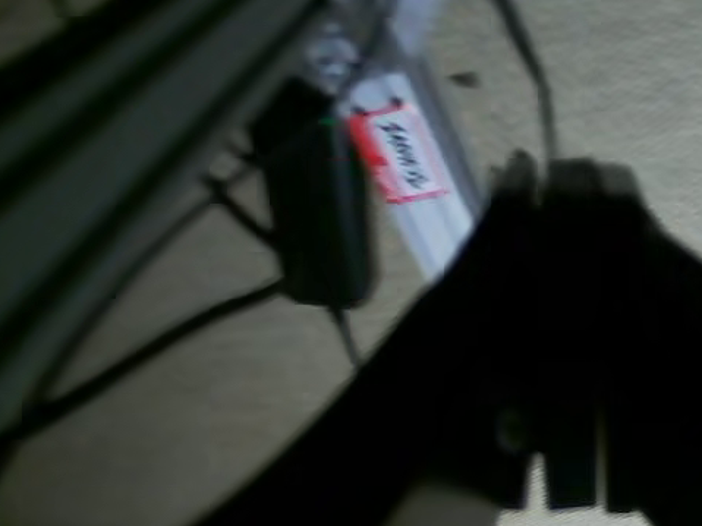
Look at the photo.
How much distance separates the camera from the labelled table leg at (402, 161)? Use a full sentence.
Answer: The distance between the lens and the labelled table leg at (402, 161) is 24.0 inches.
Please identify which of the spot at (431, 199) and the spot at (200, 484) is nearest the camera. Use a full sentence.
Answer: Of the spot at (431, 199) and the spot at (200, 484), nearest the camera position is the spot at (431, 199).
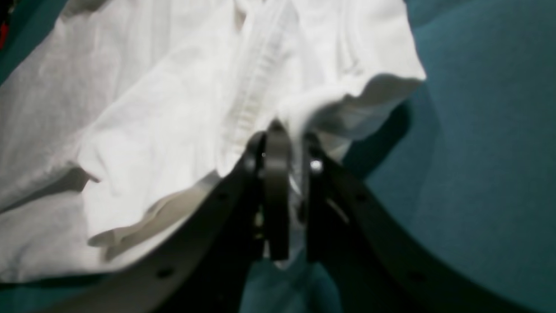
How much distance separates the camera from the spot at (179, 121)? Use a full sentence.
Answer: The distance between the lens and the spot at (179, 121) is 7.5 inches.
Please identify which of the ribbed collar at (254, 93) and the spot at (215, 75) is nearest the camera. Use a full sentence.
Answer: Of the ribbed collar at (254, 93) and the spot at (215, 75), nearest the camera position is the ribbed collar at (254, 93).
